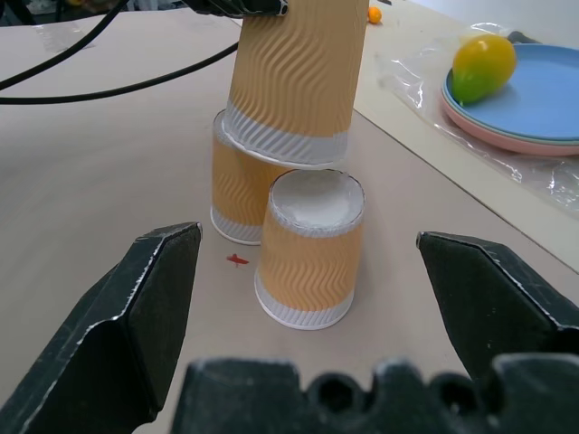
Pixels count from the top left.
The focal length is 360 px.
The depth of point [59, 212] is 290 millimeters.
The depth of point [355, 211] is 189 millimeters.
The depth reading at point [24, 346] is 212 millimeters.
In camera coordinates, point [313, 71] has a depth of 162 millimeters.
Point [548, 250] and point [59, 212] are 400 millimeters apart.
